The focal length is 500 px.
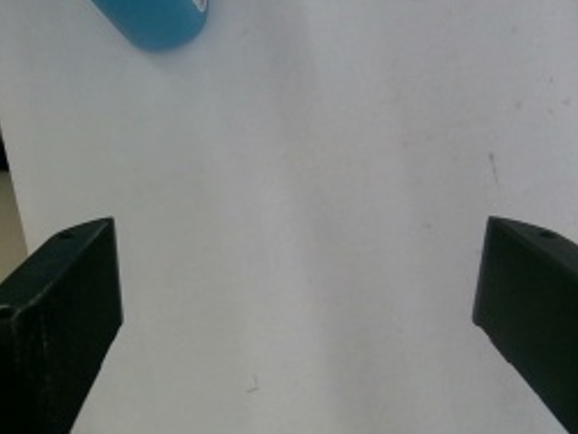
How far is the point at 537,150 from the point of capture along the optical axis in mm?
242

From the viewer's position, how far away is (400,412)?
0.241m

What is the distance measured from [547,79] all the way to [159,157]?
0.190m

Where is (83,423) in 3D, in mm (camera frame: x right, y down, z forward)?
(-105, 105, 246)

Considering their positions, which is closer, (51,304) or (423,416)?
(51,304)

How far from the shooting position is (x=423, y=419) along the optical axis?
24.1cm

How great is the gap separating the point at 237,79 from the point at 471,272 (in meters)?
0.147

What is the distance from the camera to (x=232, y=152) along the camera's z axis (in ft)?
0.811

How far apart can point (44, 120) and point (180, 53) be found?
7.9cm

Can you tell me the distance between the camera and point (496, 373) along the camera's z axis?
241 millimetres

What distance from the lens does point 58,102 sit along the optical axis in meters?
0.251

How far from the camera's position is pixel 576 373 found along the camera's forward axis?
0.262 feet

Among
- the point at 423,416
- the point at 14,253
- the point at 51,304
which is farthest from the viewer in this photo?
the point at 14,253

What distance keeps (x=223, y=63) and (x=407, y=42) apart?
9.0 centimetres

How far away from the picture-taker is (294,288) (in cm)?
24.4

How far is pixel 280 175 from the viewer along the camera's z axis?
0.246m

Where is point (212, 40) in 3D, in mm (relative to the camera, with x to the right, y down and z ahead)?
(-39, -89, 249)

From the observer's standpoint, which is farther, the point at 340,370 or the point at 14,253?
the point at 14,253

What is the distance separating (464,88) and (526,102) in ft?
0.095

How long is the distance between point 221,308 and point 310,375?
54 mm

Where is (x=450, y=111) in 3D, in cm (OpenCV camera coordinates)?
(7.7, -5.0, 24.4)

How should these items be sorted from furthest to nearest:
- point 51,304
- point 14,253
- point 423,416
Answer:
point 14,253
point 423,416
point 51,304

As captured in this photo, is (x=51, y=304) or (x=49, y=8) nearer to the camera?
(x=51, y=304)
